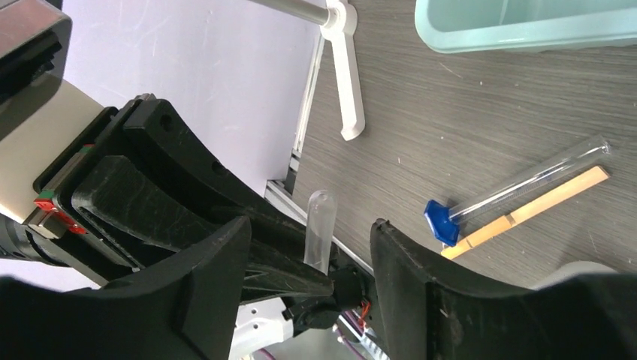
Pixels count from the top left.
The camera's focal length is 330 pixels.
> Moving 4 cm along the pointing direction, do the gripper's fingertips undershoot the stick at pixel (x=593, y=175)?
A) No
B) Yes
B)
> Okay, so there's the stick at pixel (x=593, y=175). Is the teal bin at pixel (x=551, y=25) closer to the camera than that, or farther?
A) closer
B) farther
A)
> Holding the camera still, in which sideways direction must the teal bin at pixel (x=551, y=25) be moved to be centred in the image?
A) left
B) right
A)
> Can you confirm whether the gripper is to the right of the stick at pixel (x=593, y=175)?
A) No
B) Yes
A)
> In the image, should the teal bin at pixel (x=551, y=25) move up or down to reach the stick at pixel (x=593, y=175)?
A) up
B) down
B)
